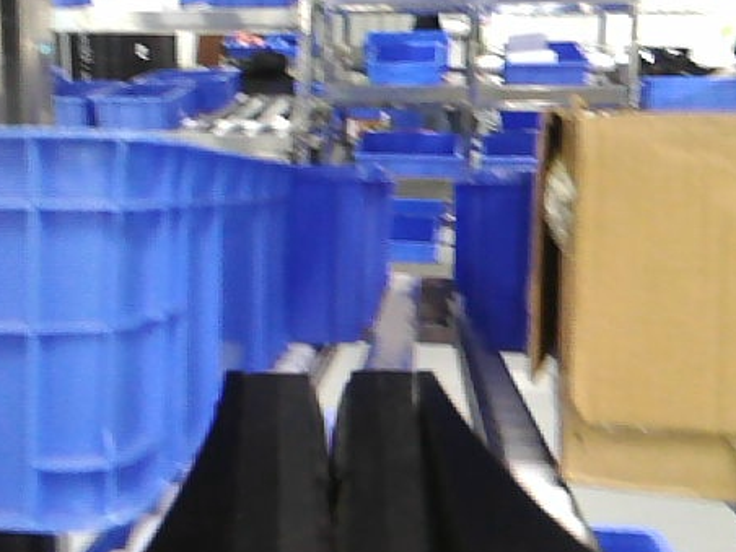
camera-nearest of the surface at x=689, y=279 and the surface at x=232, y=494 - the surface at x=232, y=494
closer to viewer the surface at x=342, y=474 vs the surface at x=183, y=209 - the surface at x=342, y=474
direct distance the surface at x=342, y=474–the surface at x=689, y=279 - 36.5 cm
